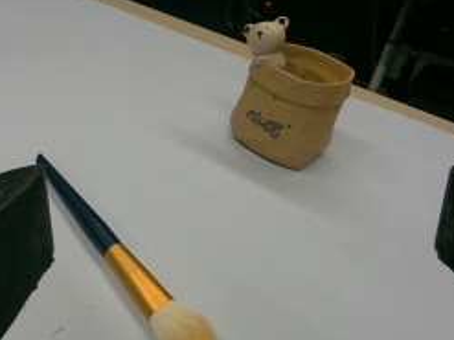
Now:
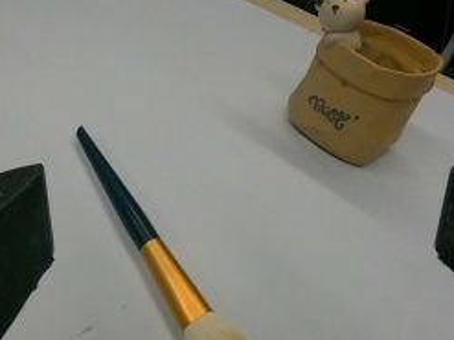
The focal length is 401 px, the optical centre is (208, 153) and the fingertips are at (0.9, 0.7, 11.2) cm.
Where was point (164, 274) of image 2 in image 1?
[128, 273]
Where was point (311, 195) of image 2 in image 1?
[257, 198]
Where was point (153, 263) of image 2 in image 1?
[117, 265]
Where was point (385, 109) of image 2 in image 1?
[311, 116]
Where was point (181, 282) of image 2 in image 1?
[143, 277]
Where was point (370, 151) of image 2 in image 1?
[305, 155]
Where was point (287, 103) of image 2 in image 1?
[229, 121]
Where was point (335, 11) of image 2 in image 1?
[260, 36]
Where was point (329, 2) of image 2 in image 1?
[255, 29]
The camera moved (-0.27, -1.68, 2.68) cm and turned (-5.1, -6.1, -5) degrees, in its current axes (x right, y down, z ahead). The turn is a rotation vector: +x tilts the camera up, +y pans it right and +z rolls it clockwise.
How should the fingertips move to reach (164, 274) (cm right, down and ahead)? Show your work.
In image 1: (128, 273)
Lens distortion: small
Without the rotation = (128, 273) rotated by (5.1, 6.1, 5) degrees = (165, 228)
Shift in y = 228 - 274 = -46 px
Pixels from centre = 228 - 153 = 75 px
Depth = (focal length * move down - pixels from centre * move ahead) / shift = (401 * (-1.68) - 75 * 2.68) / (-46) = (-673.68 - 201) / (-46) = -874.68 / (-46) = 19.0 cm
Right of the camera = (x - centre x) * depth / focal length = (164 - 208) * 19.0 / 401 = -2.1 cm
Down from the camera = (y - centre y) * depth / focal length = (274 - 153) * 19.0 / 401 = 5.7 cm
Offset = (right, down, depth) - fingertips = (-2.1, 5.7, 19.0) - (0.9, 0.7, 11.2) = (-3.0, 5.0, 7.8) cm
Is that point where the fingertips would close? no
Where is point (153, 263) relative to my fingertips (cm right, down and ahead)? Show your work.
In image 1: (117, 265)
Lens distortion: small
Without the rotation = (117, 265) rotated by (5.1, 6.1, 5) degrees = (155, 219)
Shift in y = 219 - 263 = -44 px
Pixels from centre = 219 - 153 = 66 px
Depth = (focal length * move down - pixels from centre * move ahead) / shift = (401 * (-1.68) - 66 * 2.68) / (-44) = (-673.68 - 176.88) / (-44) = -850.56 / (-44) = 19.3 cm
Right of the camera = (x - centre x) * depth / focal length = (153 - 208) * 19.3 / 401 = -2.6 cm
Down from the camera = (y - centre y) * depth / focal length = (263 - 153) * 19.3 / 401 = 5.3 cm
Offset = (right, down, depth) - fingertips = (-2.6, 5.3, 19.3) - (0.9, 0.7, 11.2) = (-3.5, 4.6, 8.1) cm
Is that point where the fingertips would close? no
